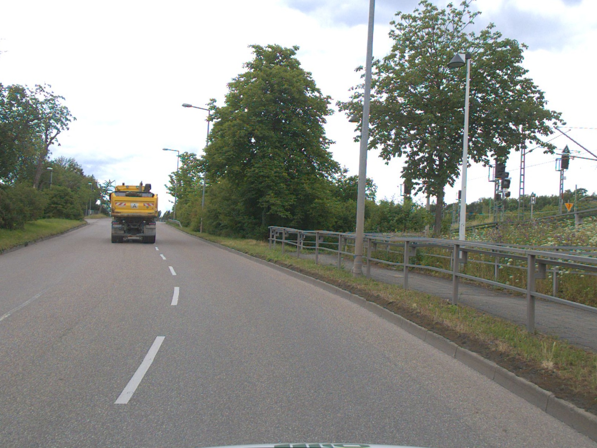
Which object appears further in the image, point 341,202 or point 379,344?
point 341,202

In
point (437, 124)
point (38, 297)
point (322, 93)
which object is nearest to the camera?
point (38, 297)

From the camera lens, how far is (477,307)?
380 inches

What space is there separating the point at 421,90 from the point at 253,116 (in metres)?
13.4

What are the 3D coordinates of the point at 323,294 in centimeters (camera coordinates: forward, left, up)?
(1291, -53, -144)

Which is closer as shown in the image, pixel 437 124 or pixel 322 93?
pixel 437 124

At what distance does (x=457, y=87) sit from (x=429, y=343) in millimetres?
14493

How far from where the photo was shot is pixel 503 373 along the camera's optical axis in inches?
237

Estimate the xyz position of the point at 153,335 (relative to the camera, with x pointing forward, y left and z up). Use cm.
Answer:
(824, 199, -146)

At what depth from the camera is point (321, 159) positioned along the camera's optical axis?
35.5 m

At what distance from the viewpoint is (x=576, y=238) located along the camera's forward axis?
14669 millimetres

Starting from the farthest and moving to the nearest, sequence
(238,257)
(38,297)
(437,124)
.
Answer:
(238,257) > (437,124) > (38,297)

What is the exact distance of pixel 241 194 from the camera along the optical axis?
35.5 m

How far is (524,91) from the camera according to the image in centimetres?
2126

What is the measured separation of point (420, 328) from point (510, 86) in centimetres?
1599

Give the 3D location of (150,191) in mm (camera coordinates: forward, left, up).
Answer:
(39196, 9657, 2025)

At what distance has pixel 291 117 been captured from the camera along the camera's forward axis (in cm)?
3514

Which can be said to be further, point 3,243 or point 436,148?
point 3,243

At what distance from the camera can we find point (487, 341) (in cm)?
696

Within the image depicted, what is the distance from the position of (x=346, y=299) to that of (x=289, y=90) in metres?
23.1

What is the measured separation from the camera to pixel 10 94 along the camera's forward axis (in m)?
35.2

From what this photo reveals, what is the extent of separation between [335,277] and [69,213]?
187 ft

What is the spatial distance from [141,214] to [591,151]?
23.6 meters
